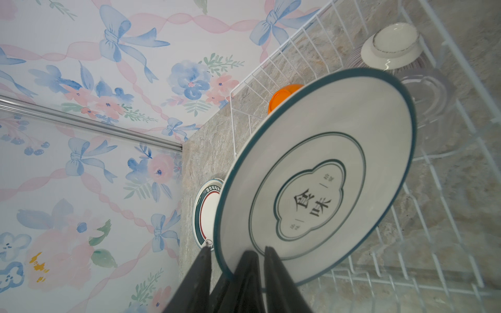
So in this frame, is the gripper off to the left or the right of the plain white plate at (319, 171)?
left

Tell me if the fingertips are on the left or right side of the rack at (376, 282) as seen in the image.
left

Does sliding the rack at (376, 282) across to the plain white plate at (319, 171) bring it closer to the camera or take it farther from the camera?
closer

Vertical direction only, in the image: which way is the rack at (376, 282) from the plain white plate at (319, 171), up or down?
down

